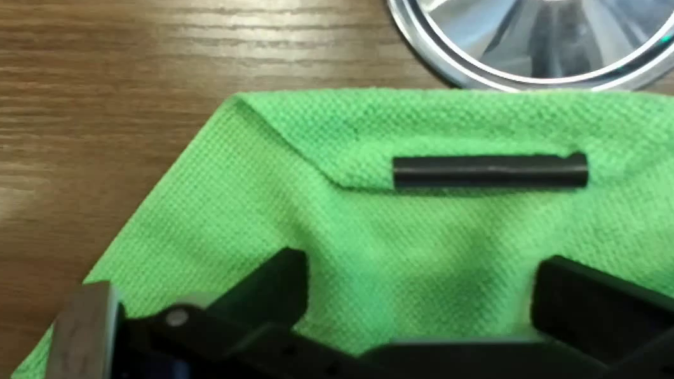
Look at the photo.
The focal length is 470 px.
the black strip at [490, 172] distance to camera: 14.3 cm
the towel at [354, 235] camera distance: 15.4 cm
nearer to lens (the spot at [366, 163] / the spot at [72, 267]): the spot at [366, 163]
